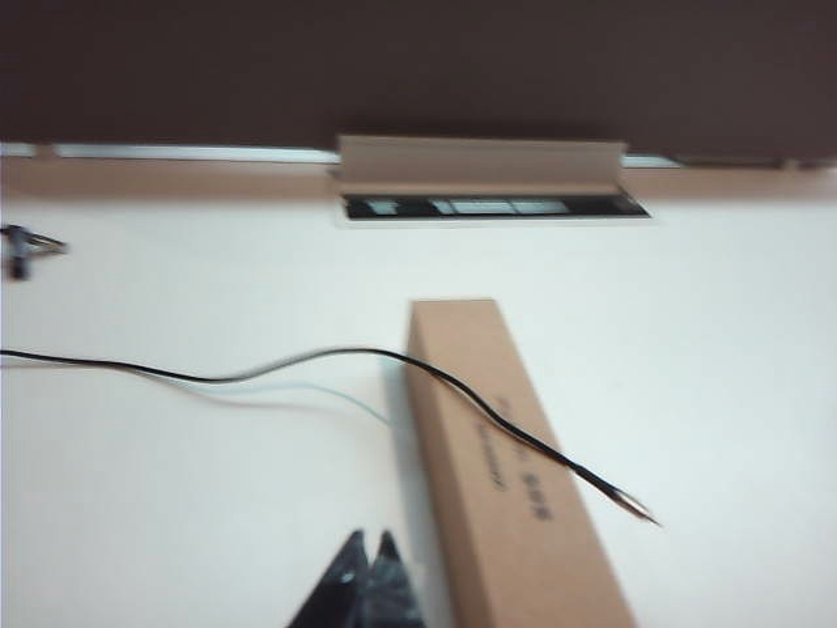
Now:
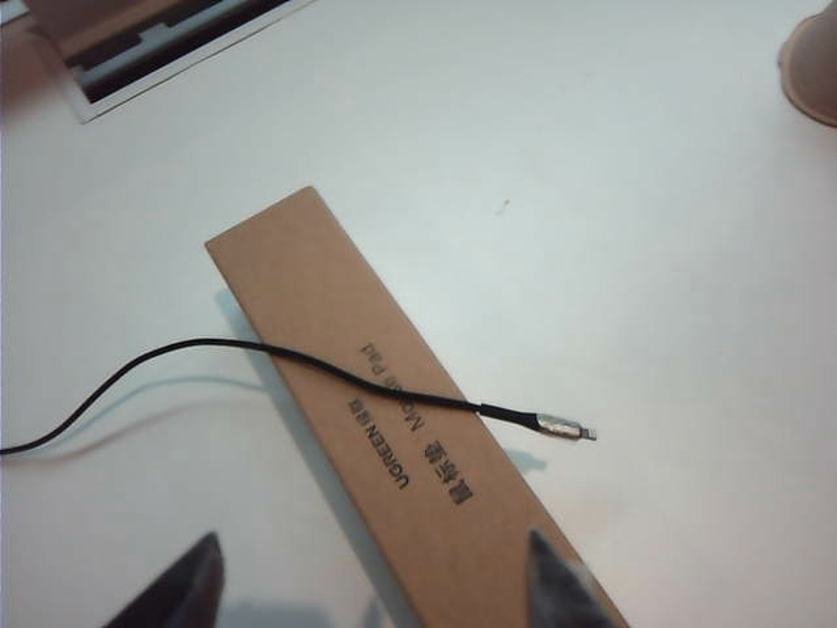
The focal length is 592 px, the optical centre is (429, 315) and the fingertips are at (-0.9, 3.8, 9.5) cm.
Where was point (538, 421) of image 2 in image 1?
[619, 492]
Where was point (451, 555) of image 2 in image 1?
[522, 548]
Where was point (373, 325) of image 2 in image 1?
[511, 387]
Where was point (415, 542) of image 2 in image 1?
[496, 528]
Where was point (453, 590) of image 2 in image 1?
[515, 572]
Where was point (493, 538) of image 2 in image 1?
[559, 552]
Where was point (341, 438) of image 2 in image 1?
[465, 444]
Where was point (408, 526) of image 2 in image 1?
[495, 516]
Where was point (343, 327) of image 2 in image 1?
[488, 380]
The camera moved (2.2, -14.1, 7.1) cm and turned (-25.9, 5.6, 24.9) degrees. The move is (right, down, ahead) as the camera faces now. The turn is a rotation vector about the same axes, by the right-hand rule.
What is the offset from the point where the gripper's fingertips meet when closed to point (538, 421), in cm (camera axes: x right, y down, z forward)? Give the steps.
Same point in image 1: (619, 492)
Lens distortion: small
With the camera's turn undone = (619, 492) rotated by (25.9, -5.6, -24.9) degrees = (555, 144)
Shift in y = 144 - 421 = -277 px
Pixels from centre = 144 - 315 = -171 px
Depth = (focal length · move down - pixels from centre · move ahead) / shift = (592 · (-14.1) - (-171) · 7.1) / (-277) = (-8347.2 - (-1214.1)) / (-277) = -7133.1 / (-277) = 25.8 cm
Right of the camera = (x - centre x) · depth / focal length = (538 - 429) · 25.8 / 592 = 4.8 cm
Down from the camera = (y - centre y) · depth / focal length = (421 - 315) · 25.8 / 592 = 4.6 cm
From the fingertips = (right, down, depth) - fingertips = (4.8, 4.6, 25.8) - (-0.9, 3.8, 9.5) = (5.7, 0.8, 16.3) cm
Between the fingers? no
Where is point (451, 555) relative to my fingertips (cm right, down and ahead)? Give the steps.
Same point in image 1: (522, 548)
Lens distortion: small
With the camera's turn undone = (522, 548) rotated by (25.9, -5.6, -24.9) degrees = (488, 232)
Shift in y = 232 - 555 = -323 px
Pixels from centre = 232 - 315 = -83 px
Depth = (focal length · move down - pixels from centre · move ahead) / shift = (592 · (-14.1) - (-83) · 7.1) / (-323) = (-8347.2 - (-589.3)) / (-323) = -7757.9 / (-323) = 24.0 cm
Right of the camera = (x - centre x) · depth / focal length = (451 - 429) · 24.0 / 592 = 0.9 cm
Down from the camera = (y - centre y) · depth / focal length = (555 - 315) · 24.0 / 592 = 9.7 cm
From the fingertips = (right, down, depth) - fingertips = (0.9, 9.7, 24.0) - (-0.9, 3.8, 9.5) = (1.8, 5.9, 14.5) cm
Between the fingers? no
